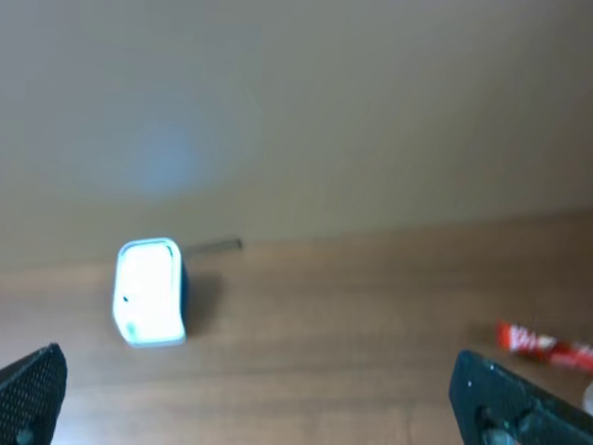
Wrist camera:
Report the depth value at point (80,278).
It's about 67.0 cm away.
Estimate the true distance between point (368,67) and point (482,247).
Straight line: 35.0 cm.
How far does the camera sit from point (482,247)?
Depth: 66.5 cm.
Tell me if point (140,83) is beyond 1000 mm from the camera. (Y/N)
N
